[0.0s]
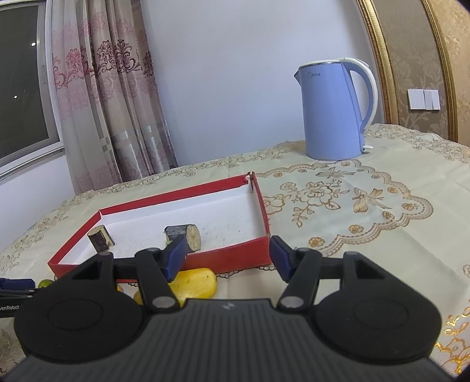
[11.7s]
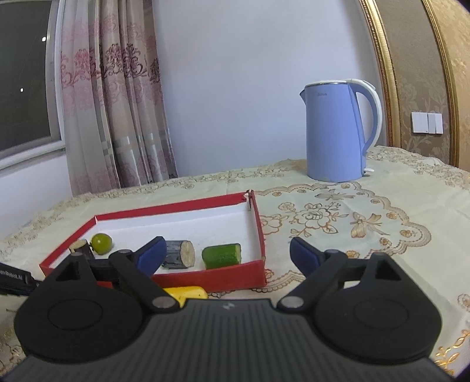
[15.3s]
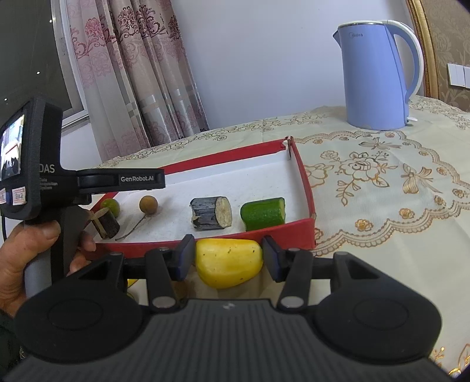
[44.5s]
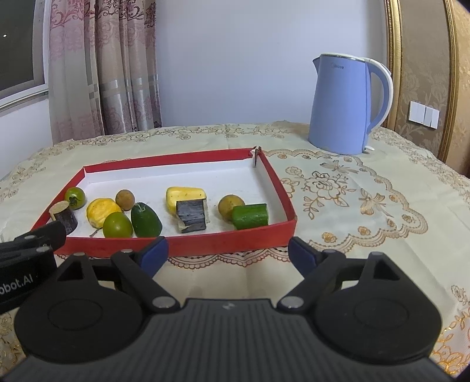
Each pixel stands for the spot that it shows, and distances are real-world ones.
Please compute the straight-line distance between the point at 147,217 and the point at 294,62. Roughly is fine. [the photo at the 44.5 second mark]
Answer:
1.02 m
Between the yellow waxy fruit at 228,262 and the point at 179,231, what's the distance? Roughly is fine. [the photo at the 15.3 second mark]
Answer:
0.14 m
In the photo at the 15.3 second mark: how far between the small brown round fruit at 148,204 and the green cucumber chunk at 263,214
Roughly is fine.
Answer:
0.18 m
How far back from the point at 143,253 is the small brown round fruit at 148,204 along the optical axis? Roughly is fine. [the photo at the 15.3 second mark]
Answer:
0.09 m
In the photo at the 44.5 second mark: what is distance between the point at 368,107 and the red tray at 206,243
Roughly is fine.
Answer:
0.46 m
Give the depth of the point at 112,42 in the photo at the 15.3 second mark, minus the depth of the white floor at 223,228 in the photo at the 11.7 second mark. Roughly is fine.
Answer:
0.42 m
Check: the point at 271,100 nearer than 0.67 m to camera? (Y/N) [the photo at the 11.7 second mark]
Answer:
N
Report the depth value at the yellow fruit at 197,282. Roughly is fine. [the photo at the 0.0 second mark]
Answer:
0.19 m
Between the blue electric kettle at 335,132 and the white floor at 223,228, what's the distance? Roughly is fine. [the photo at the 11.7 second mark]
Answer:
0.32 m
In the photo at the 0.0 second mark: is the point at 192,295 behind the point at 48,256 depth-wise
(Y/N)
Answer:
N
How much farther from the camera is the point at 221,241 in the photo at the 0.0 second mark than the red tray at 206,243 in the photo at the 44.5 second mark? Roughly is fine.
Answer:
0.07 m
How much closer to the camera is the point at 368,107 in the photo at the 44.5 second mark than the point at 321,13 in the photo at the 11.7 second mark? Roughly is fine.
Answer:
0.35 m
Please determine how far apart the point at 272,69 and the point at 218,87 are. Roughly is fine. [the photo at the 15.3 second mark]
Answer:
0.36 m
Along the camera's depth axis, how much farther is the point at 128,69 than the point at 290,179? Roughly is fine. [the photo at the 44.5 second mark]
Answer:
0.53 m
